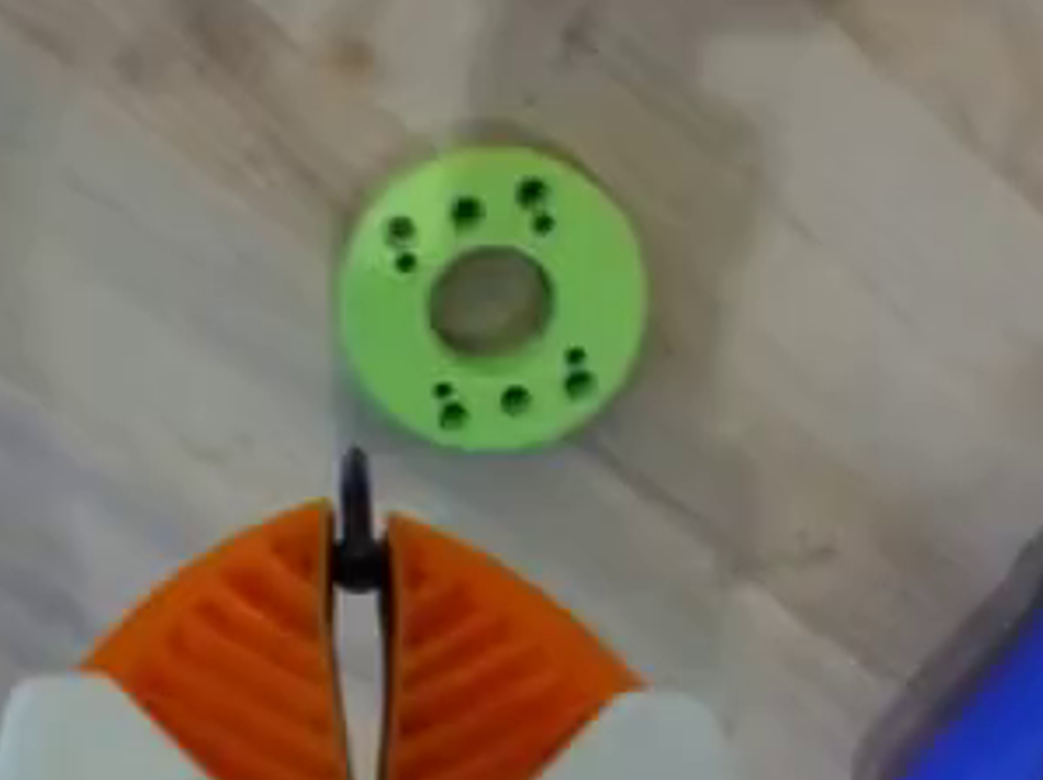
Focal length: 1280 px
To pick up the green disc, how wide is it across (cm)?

8.8 cm

